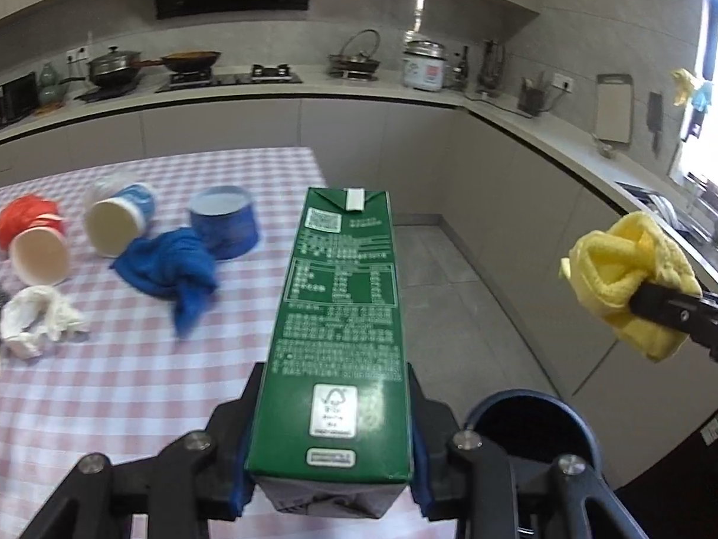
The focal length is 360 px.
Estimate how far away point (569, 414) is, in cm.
44.7
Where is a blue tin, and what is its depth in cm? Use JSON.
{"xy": [226, 227], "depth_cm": 34.3}
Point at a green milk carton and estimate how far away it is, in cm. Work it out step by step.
Location: (335, 327)
Edge pixels: (270, 344), (406, 359)
Apparent size = sqrt((406 - 270)^2 + (359 - 344)^2) = 137 px
True size ≈ 3.5 cm
Depth = focal length * true size / apparent size = 360 * 3.5 / 137 = 9.2 cm
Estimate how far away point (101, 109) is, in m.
1.329
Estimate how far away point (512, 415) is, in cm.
50.2
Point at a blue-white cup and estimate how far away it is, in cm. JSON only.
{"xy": [120, 221], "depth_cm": 33.0}
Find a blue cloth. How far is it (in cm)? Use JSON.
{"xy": [173, 268], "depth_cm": 28.7}
